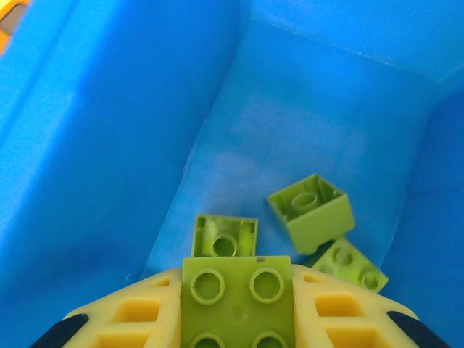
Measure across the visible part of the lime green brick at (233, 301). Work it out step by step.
Physical size ≈ 2.8 cm
Opposite edges: (180, 301), (293, 301)
Size in pixels = 293 - 180 = 113 px
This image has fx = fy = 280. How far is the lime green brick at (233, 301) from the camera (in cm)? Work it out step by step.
Distance from the camera = focal length · physical size / size in pixels = 280 · 2.8 / 113 = 6.9 cm
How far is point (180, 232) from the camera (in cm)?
16.5
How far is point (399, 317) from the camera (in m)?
0.060
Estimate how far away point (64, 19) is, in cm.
6.6
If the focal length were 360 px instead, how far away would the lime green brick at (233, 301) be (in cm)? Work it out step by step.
Distance from the camera = focal length · physical size / size in pixels = 360 · 2.8 / 113 = 8.9 cm
